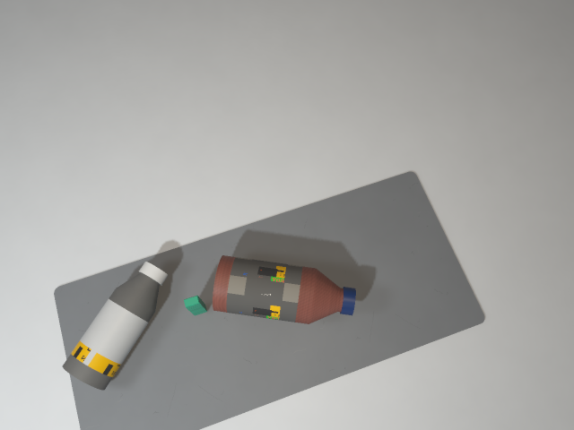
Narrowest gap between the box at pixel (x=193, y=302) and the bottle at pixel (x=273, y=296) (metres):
0.012
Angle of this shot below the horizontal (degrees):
70
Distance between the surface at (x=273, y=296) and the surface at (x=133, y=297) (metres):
0.150
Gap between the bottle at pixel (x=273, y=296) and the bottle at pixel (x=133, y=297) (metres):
0.060
